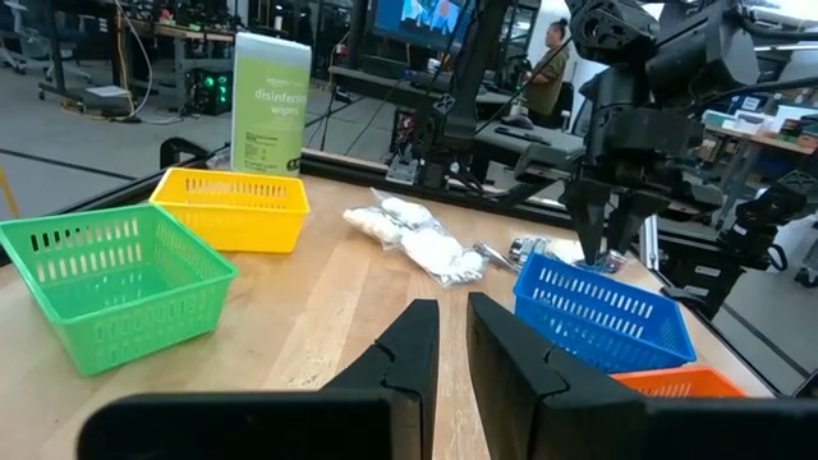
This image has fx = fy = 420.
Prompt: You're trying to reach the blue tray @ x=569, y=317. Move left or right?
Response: right

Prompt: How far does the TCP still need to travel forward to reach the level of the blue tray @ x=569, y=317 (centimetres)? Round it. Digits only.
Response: 21

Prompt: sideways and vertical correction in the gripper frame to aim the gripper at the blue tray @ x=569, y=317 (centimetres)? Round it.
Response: 12 right and 13 down

